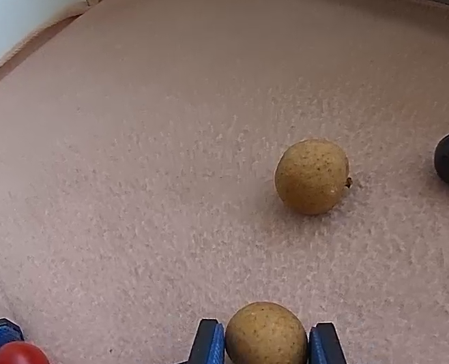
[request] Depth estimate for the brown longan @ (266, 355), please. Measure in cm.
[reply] Somewhere near 11.0 cm.
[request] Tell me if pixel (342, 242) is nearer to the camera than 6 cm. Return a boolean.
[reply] false
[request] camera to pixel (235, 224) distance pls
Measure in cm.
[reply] Around 16.4 cm.
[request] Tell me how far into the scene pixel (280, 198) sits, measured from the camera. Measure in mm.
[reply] It's 155 mm away.
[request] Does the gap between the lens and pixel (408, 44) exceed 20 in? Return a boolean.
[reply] false
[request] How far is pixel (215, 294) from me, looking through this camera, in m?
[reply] Estimated at 0.145 m.
